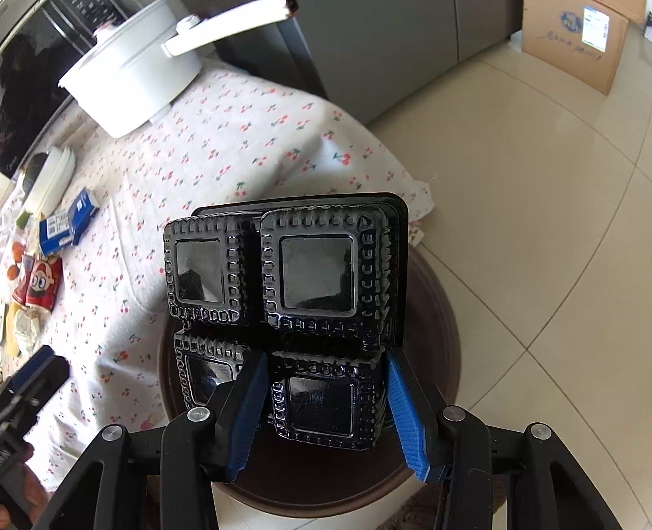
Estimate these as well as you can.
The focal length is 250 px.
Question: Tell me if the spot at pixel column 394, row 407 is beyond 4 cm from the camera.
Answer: Yes.

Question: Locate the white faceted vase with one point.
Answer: No white faceted vase in view, so I can't say.

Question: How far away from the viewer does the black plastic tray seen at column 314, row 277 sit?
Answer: 9.4 cm.

